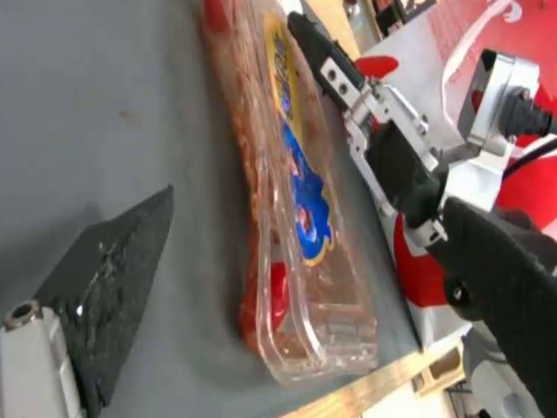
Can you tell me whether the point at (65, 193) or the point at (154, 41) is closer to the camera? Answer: the point at (65, 193)
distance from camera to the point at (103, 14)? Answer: 16.9 centimeters
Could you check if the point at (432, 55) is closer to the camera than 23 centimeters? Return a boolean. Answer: false
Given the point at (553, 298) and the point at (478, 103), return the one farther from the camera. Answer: the point at (478, 103)
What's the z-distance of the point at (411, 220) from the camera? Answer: 23.3 centimeters
